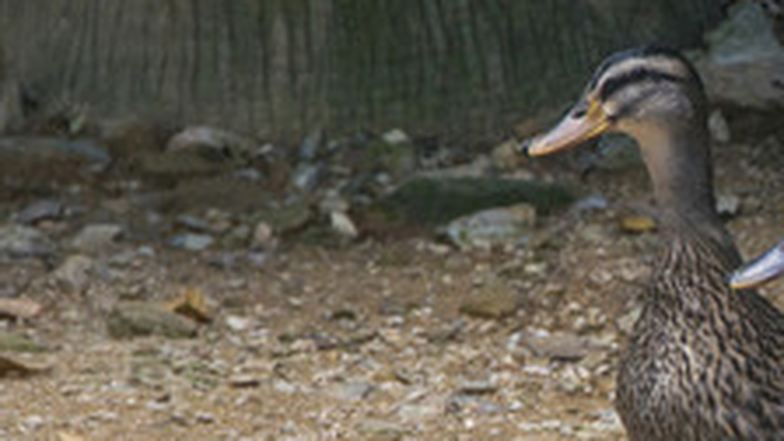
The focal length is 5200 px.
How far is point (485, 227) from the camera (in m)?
17.391
